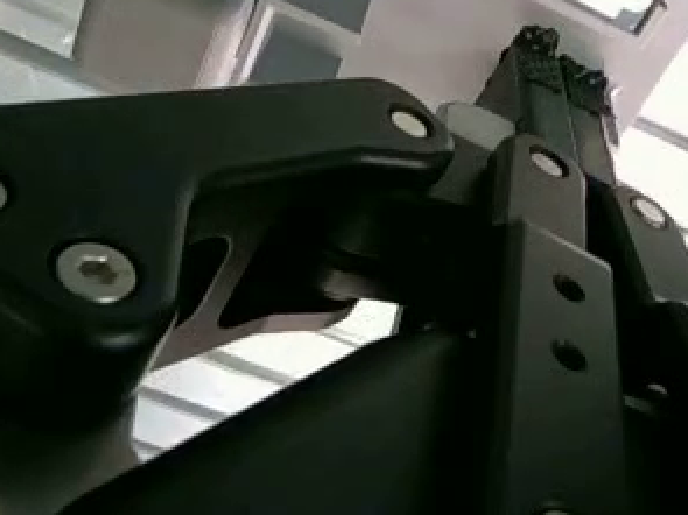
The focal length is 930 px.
The scene depth at the point at (600, 364) is 8 centimeters.
The scene depth at the point at (502, 245) is 10 centimeters.
From the camera's viewpoint, the farther of the point at (302, 448) and the point at (402, 59) is the point at (402, 59).
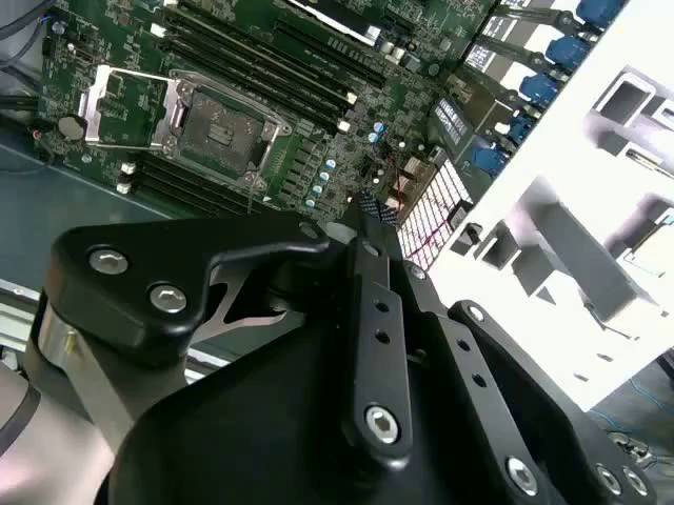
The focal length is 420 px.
The scene depth at the point at (402, 483) is 6 centimeters.
The scene depth at the point at (214, 138) is 35 centimeters.
From the camera's viewpoint, the farther of the point at (507, 281) and the point at (438, 246) is the point at (507, 281).
